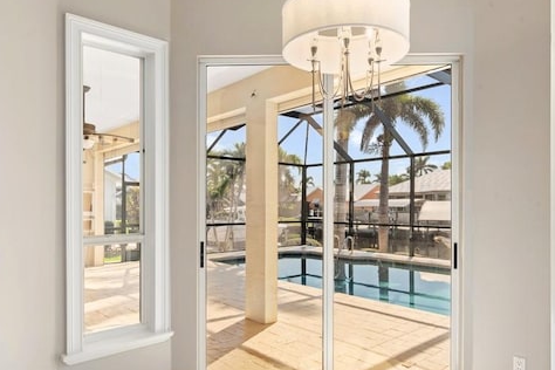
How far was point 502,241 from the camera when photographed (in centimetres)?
266

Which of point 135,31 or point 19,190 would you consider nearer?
point 19,190

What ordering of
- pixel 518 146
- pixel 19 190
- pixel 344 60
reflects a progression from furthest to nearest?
pixel 518 146 → pixel 19 190 → pixel 344 60

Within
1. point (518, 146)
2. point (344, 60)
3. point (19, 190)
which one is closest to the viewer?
point (344, 60)

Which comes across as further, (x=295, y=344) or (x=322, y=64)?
(x=295, y=344)

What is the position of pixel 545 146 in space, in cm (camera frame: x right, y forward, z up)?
(165, 251, 23)

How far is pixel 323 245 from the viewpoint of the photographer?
118 inches

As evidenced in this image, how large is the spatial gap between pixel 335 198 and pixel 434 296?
3.32 feet

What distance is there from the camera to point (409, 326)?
2977mm

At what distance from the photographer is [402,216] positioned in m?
2.94

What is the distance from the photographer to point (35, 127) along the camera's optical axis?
7.64 ft

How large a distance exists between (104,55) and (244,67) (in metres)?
0.94

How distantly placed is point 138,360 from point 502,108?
2942 millimetres

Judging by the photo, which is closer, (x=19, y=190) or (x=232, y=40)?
(x=19, y=190)

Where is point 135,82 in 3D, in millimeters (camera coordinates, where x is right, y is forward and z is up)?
(-990, 2934, 712)

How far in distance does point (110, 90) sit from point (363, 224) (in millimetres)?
1978

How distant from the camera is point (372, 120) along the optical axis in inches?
117

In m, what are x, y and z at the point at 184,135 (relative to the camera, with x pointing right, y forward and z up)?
(-0.66, 2.95, 0.35)

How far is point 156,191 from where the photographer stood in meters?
2.86

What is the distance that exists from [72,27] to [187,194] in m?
1.24

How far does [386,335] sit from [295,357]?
697 mm

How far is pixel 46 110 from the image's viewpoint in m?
2.41

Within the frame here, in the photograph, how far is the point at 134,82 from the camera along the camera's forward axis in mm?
2931
